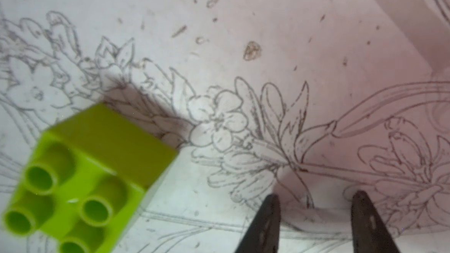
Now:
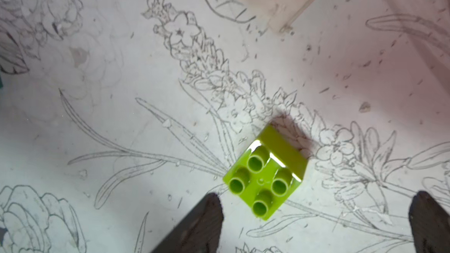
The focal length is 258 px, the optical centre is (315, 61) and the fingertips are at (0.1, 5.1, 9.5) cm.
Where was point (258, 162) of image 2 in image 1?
[46, 176]
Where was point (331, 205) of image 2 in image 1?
[228, 209]
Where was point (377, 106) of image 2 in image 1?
[272, 45]
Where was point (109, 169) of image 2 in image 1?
out of view
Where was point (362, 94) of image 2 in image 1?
[244, 30]
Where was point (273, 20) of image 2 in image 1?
out of view
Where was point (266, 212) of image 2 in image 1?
out of view
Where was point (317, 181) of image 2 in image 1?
[200, 179]
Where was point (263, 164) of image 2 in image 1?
[58, 178]
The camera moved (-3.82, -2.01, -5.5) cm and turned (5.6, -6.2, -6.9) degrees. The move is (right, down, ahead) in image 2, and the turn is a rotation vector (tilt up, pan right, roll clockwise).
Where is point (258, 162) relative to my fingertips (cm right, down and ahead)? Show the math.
In image 1: (46, 176)
Lens distortion: small
Without the rotation = (46, 176) rotated by (-5.6, 6.2, 6.9) degrees = (77, 164)
Shift in x = 77 − 258 = -181 px
Pixels from centre = 77 − 315 = -238 px
Depth = (focal length × move right − pixels from centre × move ahead) ÷ shift = (258 × (-3.82) − (-238) × (-5.5)) ÷ (-181) = (-985.56 − 1309) ÷ (-181) = -2294.56 ÷ (-181) = 12.7 cm
Right of the camera ≈ -2.8 cm
Down from the camera ≈ 4.7 cm
Offset = (right, down, depth) − fingertips = (-2.8, 4.7, 12.7) − (0.1, 5.1, 9.5) = (-2.9, -0.4, 3.2) cm
Is that point where the fingertips would close? no
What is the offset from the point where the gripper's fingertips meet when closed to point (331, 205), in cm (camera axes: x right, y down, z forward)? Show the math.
In image 1: (228, 209)
Lens distortion: small
Without the rotation = (228, 209) rotated by (-5.6, 6.2, 6.9) degrees = (235, 228)
Shift in x = 235 − 331 = -96 px
Pixels from centre = 235 − 315 = -80 px
Depth = (focal length × move right − pixels from centre × move ahead) ÷ shift = (258 × (-3.82) − (-80) × (-5.5)) ÷ (-96) = (-985.56 − 440) ÷ (-96) = -1425.56 ÷ (-96) = 14.8 cm
Right of the camera ≈ 0.9 cm
Down from the camera ≈ 7.7 cm
Offset = (right, down, depth) − fingertips = (0.9, 7.7, 14.8) − (0.1, 5.1, 9.5) = (0.8, 2.6, 5.3) cm
Is that point where the fingertips would close? no
